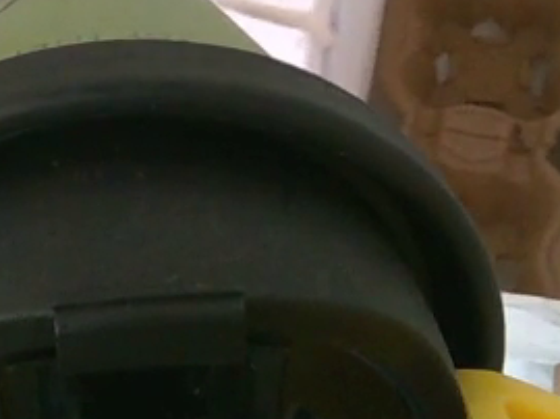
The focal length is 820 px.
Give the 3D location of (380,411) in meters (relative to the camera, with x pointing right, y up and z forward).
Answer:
(0.009, -0.019, 0.082)

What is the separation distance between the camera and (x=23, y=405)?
7.2 centimetres

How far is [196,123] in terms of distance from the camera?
82 mm

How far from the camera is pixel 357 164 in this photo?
0.086 meters

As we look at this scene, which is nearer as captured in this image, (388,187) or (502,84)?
(388,187)

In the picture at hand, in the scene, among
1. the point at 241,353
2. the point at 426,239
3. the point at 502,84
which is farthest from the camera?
the point at 502,84

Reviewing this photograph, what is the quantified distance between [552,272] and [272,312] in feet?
1.151

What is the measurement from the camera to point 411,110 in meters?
0.440

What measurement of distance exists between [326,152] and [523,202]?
353 mm

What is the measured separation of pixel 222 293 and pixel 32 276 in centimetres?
1.6

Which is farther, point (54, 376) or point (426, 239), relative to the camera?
point (426, 239)

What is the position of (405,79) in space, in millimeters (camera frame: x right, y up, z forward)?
(65, 69, 444)

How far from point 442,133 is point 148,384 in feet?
1.212

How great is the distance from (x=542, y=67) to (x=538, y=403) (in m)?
0.400

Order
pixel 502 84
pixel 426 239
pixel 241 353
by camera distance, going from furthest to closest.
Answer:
1. pixel 502 84
2. pixel 426 239
3. pixel 241 353

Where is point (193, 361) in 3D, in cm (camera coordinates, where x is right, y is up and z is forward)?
(-0.7, -1.2, 6.9)

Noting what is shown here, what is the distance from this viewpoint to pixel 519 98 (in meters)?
0.464

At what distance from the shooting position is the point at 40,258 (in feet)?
0.228

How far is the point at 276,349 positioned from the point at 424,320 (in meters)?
0.016

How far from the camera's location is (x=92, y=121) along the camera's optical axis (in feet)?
0.259

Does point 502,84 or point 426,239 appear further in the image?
point 502,84

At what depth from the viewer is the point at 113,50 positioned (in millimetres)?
79

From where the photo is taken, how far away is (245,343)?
7.0cm
